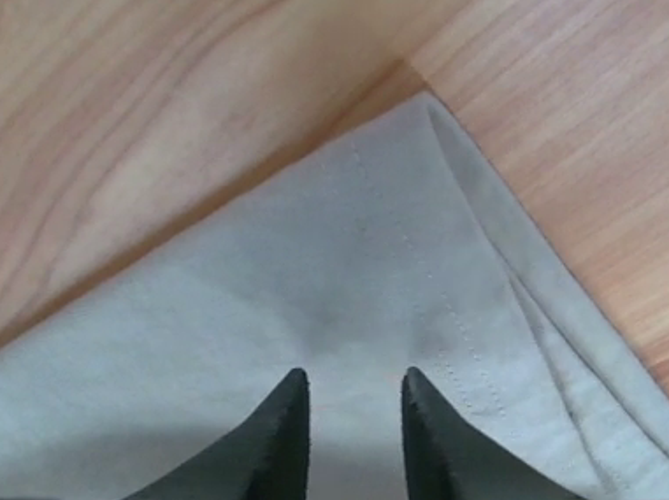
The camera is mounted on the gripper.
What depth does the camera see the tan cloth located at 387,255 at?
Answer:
143 mm
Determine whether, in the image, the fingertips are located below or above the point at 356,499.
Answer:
Above
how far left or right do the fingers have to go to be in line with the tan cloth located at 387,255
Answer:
Right by 6 mm
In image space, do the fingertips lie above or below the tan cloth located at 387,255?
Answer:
Below
